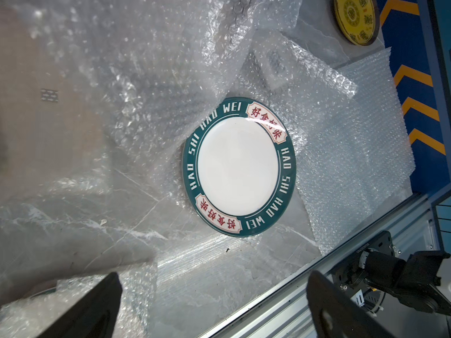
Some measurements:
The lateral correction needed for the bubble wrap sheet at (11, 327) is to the left.
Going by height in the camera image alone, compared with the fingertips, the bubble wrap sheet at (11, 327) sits lower.
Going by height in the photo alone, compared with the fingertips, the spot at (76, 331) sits lower.
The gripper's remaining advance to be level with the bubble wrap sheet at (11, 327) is 4.2 centimeters.
